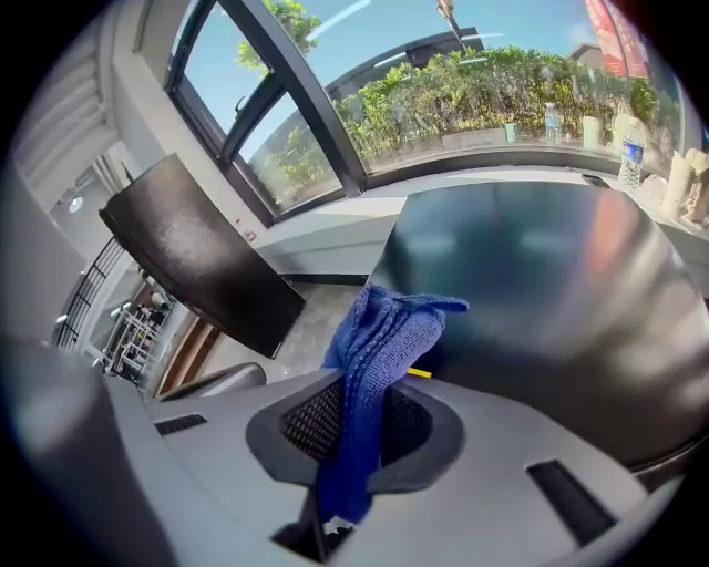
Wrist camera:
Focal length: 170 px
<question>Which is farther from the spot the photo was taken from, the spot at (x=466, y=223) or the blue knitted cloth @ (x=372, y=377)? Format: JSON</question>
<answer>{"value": "spot at (x=466, y=223)"}</answer>
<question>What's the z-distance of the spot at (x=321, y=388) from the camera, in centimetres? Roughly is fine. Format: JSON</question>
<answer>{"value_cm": 6}</answer>
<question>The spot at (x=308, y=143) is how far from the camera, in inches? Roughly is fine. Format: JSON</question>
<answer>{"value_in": 28}</answer>
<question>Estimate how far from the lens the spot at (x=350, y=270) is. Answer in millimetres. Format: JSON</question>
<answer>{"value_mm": 834}</answer>
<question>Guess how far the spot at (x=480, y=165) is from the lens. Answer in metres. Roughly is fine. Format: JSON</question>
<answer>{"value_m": 0.46}</answer>
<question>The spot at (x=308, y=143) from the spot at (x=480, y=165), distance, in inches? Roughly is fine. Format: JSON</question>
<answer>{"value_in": 32}</answer>
